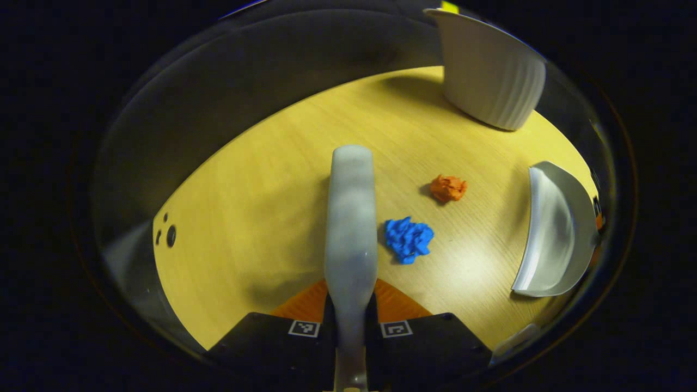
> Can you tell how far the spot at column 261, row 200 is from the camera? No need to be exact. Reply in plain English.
Somewhere near 8 inches.
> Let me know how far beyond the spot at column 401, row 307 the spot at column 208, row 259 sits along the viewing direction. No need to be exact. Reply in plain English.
The spot at column 208, row 259 sits 4 inches further back.
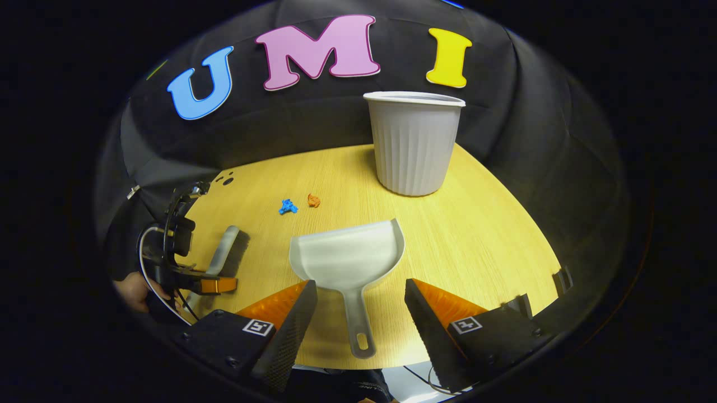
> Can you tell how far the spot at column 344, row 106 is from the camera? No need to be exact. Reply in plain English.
Somewhere near 19 inches.
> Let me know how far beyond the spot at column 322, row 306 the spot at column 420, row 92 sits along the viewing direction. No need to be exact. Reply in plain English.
The spot at column 420, row 92 sits 8 inches further back.
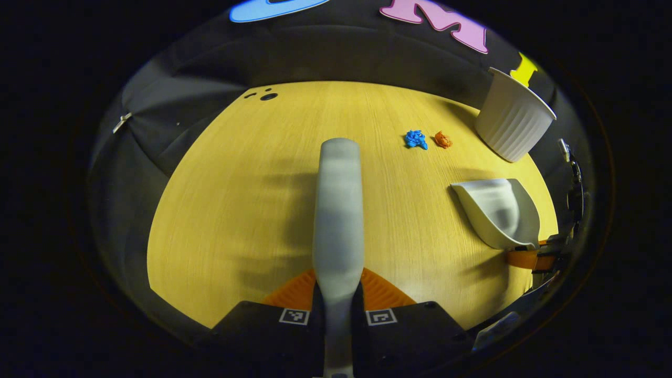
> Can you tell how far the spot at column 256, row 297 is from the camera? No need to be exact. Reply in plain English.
Somewhere near 6 inches.
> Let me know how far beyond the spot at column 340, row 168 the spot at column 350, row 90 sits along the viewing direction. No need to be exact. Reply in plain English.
The spot at column 350, row 90 sits 11 inches further back.
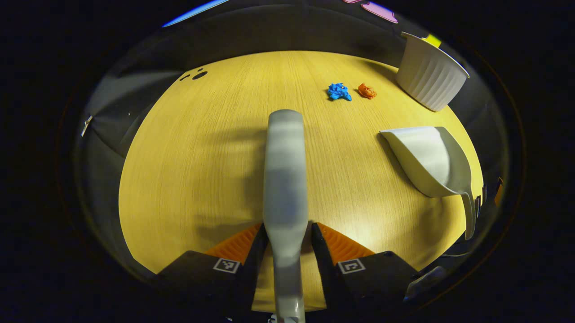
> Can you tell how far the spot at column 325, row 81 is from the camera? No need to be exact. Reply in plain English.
Somewhere near 10 inches.
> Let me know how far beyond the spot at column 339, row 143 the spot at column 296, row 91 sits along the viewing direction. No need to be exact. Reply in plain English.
The spot at column 296, row 91 sits 2 inches further back.
